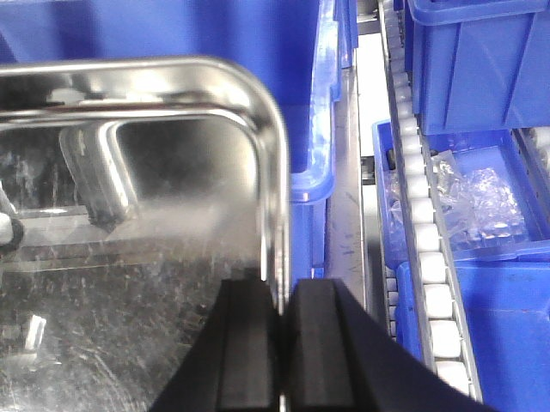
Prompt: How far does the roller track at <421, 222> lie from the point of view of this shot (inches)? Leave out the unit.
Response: 17.4

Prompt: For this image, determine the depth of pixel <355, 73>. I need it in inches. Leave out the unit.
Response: 25.8

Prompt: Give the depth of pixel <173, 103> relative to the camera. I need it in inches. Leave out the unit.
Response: 6.5

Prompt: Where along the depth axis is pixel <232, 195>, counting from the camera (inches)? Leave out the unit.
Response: 6.5

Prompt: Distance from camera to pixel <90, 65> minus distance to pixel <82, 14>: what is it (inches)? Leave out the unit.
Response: -14.0

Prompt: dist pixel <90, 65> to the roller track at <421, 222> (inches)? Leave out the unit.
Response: 14.4

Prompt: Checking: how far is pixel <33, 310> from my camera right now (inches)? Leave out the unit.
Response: 6.7

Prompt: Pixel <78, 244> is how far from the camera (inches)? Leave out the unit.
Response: 6.7

